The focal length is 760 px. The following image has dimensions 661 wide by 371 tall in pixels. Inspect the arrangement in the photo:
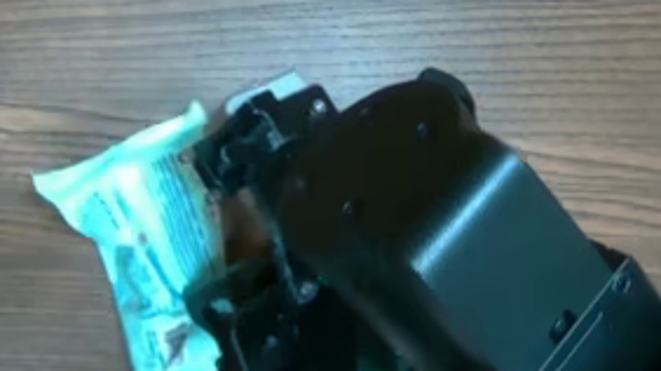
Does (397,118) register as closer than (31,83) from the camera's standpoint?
Yes

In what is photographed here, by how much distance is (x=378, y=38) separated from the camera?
41.4 cm

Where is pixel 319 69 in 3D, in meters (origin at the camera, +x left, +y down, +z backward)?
(0.006, -0.063, -0.407)

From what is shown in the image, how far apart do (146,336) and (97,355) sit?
0.038 metres

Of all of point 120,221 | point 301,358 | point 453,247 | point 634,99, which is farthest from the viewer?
point 634,99

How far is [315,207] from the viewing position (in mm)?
191

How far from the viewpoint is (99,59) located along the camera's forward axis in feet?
1.256

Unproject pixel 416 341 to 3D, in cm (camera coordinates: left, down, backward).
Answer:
(-2.1, 3.8, -19.0)

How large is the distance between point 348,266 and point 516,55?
28.5 centimetres

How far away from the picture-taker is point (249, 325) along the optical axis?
26.8cm

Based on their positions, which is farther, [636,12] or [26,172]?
[636,12]

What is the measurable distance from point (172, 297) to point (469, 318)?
0.216m

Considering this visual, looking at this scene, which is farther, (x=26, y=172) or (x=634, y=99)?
(x=634, y=99)

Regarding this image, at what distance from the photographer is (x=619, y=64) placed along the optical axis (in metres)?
0.445

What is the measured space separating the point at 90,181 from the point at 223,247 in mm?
69

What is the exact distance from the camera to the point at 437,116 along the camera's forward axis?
18.8cm

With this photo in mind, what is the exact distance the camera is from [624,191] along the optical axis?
1.453 ft

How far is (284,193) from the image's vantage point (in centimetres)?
20.3

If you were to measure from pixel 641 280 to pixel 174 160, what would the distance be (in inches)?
8.97

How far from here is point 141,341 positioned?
36.0 cm

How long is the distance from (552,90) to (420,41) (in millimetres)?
83

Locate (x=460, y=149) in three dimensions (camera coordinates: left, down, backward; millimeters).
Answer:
(-30, -8, -173)

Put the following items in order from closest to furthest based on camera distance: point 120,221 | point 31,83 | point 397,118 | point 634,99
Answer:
point 397,118 → point 120,221 → point 31,83 → point 634,99
